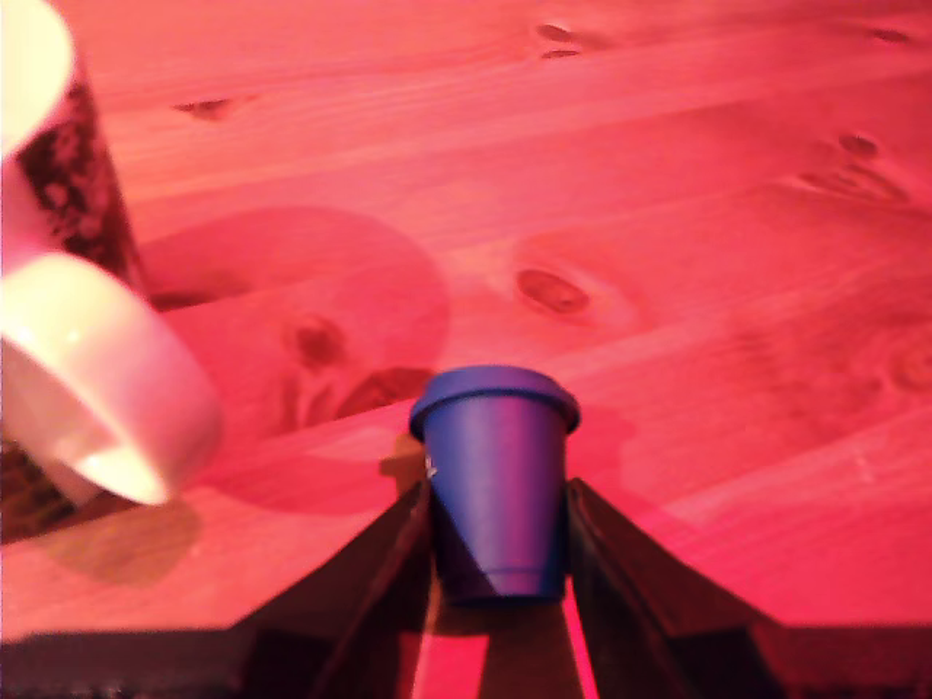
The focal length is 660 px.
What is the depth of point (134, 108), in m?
0.224
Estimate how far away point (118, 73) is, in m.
0.236
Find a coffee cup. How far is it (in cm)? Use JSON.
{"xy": [73, 176], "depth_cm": 9.9}
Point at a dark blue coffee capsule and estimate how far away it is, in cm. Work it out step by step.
Position in the image: (497, 482)
Endpoints: (495, 366), (495, 606)
Size in the image = 606 - 366 = 240 px
Real size ≈ 4.4 cm
Distance from the camera = focal length * real size / size in the image = 660 * 4.4 / 240 = 12.1 cm
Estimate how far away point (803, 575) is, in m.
0.145
